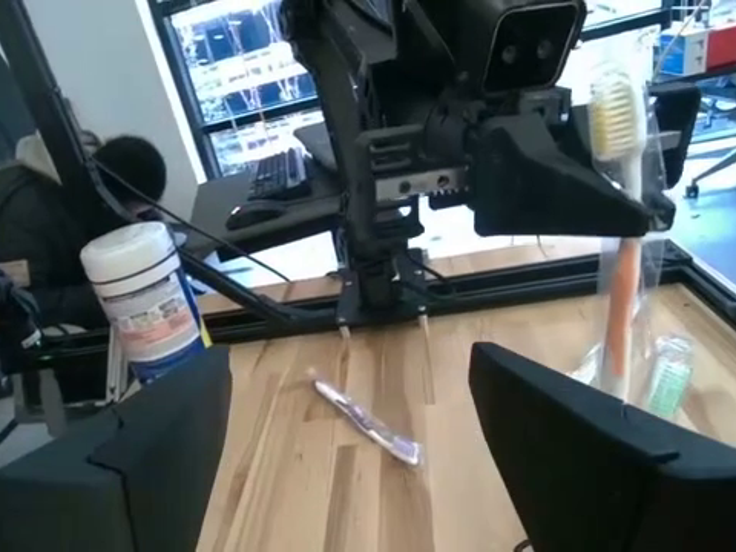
the toothbrush at (617, 106) left-right offset relative to the gripper: right: 10 cm
fingertips to the toothbrush at (617, 106) along approach axis: 10 cm
Up/down to aim the jaws at the toothbrush at (617, 106) (camera frame): up
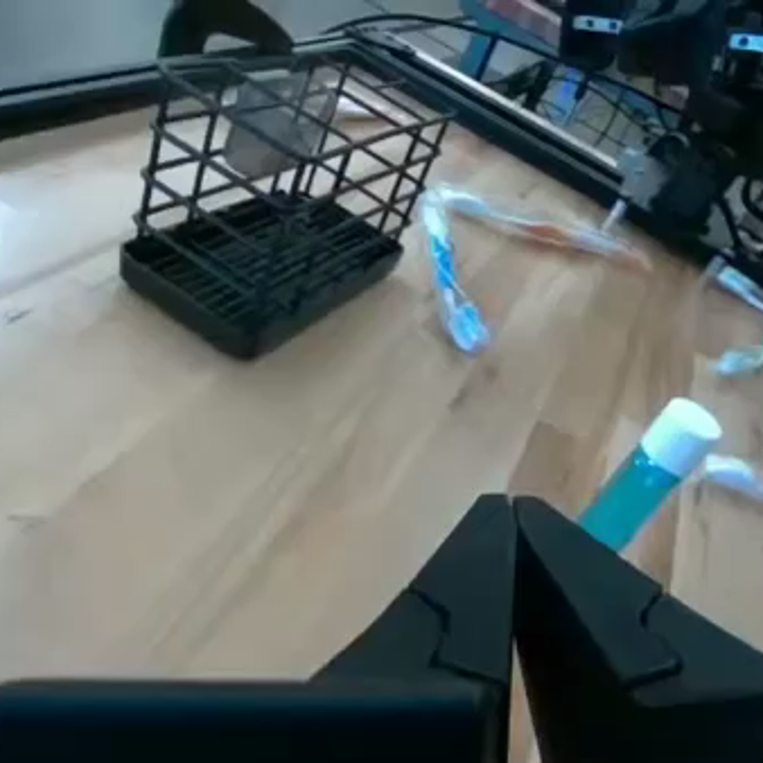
the small teal bottle at (685, 432) left-right offset relative to the gripper: right: 8 cm
fingertips to the small teal bottle at (685, 432) along approach axis: 15 cm
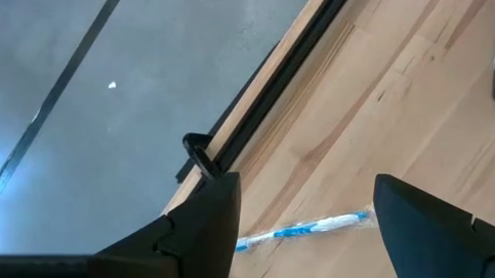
the toothbrush at (331, 224) left-right offset relative to the gripper: right: 5 cm
fingertips to the toothbrush at (331, 224) along approach axis: 25 cm
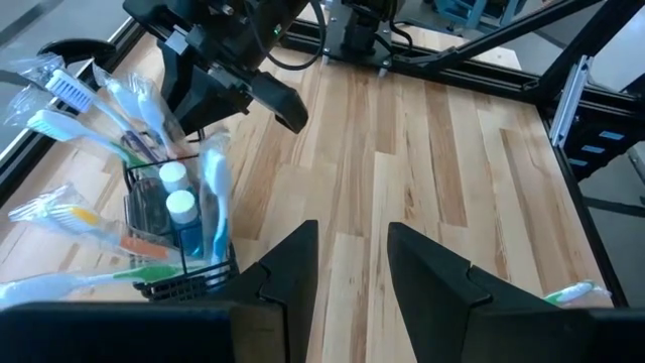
the toothbrush at (50, 122) left-right offset relative to the gripper: left: 19 cm
fingertips to the cap at (179, 202) along approach axis: 16 cm
